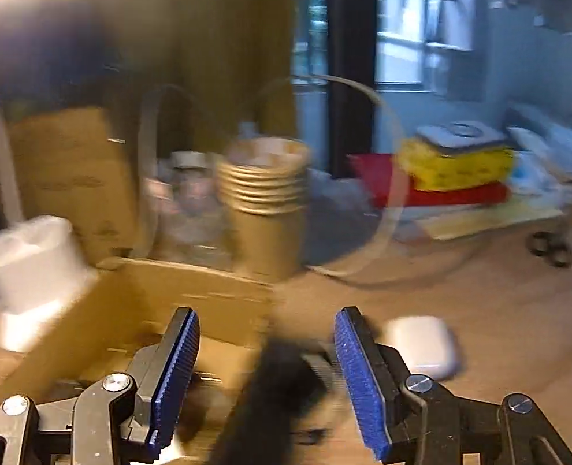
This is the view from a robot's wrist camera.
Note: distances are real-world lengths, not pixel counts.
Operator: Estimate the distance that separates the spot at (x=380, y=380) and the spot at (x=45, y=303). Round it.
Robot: 30 cm
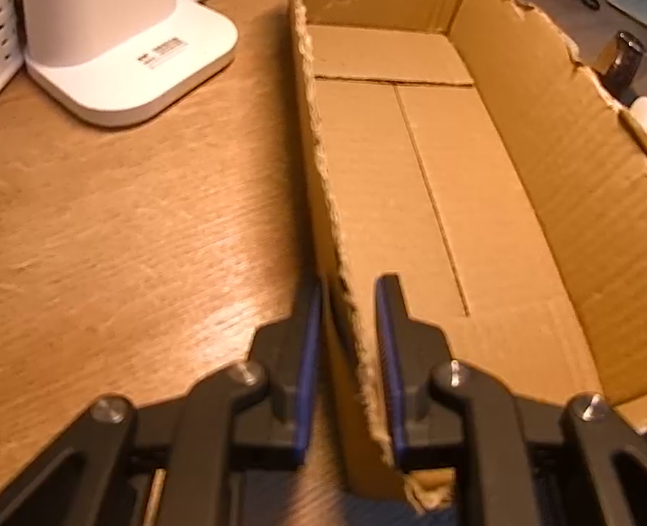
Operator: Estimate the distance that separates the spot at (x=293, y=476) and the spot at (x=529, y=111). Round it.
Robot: 19 cm
